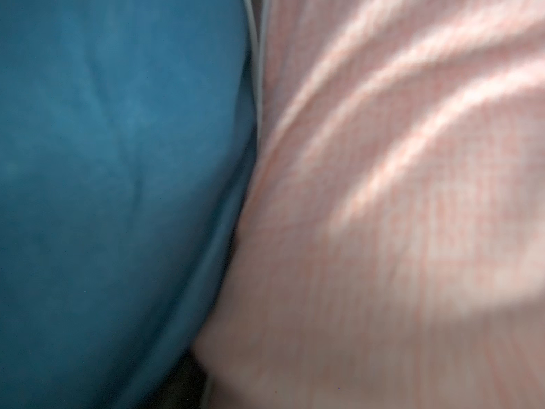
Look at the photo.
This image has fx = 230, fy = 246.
I want to know the distance between the gripper fingertips and the pink pillowcase. Reply in plain English.
Answer: The straight-line distance between the gripper tips and the pink pillowcase is 3.6 cm.
